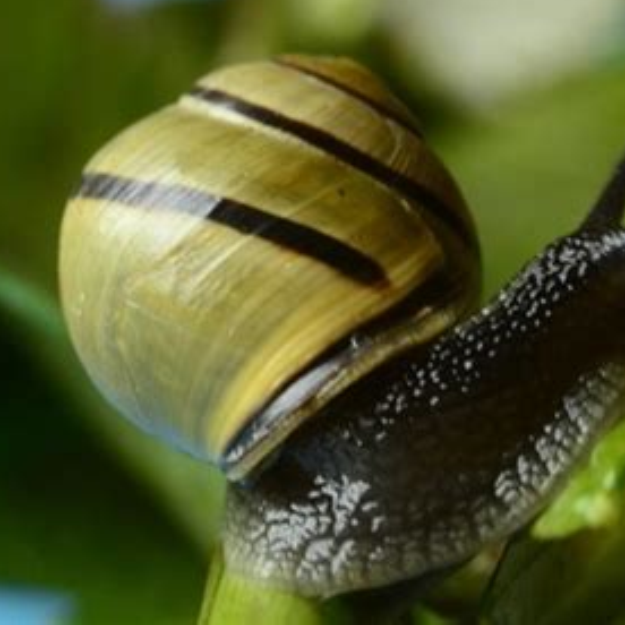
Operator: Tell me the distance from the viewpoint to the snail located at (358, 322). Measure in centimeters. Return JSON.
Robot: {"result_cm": 13.3}
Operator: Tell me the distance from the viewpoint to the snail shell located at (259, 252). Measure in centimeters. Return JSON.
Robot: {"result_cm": 13.3}
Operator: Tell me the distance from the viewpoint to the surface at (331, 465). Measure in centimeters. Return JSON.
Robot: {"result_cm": 13.4}
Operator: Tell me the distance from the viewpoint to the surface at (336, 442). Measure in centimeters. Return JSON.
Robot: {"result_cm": 13.4}
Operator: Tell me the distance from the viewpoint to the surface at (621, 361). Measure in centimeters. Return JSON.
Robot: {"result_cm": 13.0}
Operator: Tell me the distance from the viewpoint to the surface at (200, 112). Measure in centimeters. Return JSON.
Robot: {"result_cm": 13.8}
